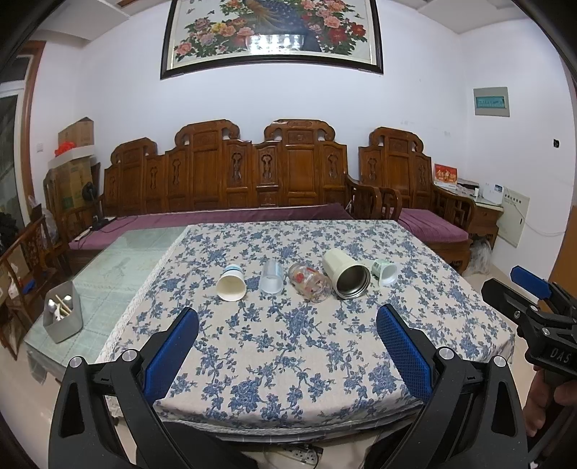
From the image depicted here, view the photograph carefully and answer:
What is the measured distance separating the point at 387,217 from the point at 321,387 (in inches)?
41.56

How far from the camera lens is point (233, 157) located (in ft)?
4.918

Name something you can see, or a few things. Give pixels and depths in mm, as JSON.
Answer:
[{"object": "floral tablecloth", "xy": [289, 354], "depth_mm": 368}]

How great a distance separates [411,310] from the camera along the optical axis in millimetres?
454

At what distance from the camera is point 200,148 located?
4.792 feet

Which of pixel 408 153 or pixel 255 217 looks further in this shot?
pixel 408 153

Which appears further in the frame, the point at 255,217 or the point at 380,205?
the point at 255,217

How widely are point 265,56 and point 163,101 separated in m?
0.877

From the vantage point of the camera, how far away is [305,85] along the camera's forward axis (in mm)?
1346

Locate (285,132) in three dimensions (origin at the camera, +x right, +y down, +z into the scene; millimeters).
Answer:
(-16, -823, 1471)

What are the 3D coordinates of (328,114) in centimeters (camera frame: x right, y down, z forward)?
(30.7, -98.6, 144.4)

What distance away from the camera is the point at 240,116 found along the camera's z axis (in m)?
1.424

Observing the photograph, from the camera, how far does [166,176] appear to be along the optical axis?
1491mm

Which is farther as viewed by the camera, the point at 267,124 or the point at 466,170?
the point at 466,170

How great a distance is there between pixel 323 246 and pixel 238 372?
51.8cm

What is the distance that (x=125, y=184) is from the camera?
4.815 feet

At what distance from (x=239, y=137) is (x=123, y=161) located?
1.064 meters

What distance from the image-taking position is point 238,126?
4.765 feet
